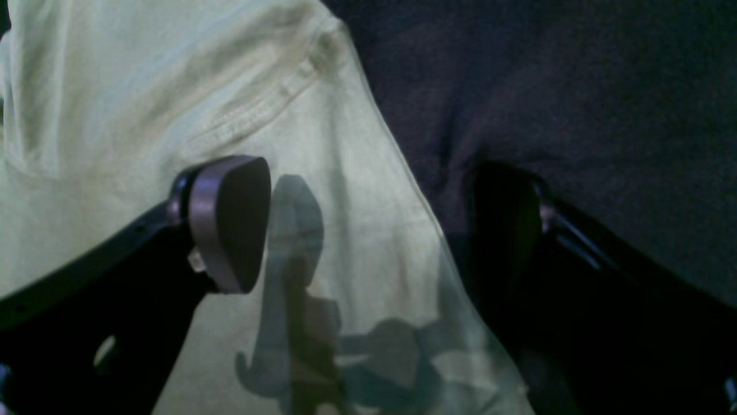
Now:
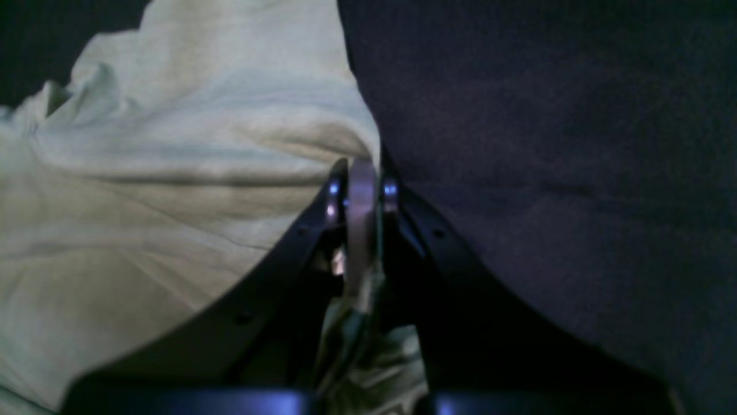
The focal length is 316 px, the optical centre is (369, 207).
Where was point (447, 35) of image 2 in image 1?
out of view
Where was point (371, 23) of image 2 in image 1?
out of view
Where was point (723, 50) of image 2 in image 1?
out of view
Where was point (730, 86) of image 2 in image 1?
out of view
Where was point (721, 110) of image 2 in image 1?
out of view
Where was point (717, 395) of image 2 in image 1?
out of view
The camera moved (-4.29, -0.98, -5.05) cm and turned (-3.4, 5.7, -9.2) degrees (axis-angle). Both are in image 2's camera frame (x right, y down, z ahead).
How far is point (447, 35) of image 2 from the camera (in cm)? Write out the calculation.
Same point in image 1: out of view, so can't triangulate
Depth by eye ≈ 16.9 cm
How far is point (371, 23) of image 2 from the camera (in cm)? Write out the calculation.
Same point in image 1: out of view, so can't triangulate
Depth by eye ≈ 17.4 cm
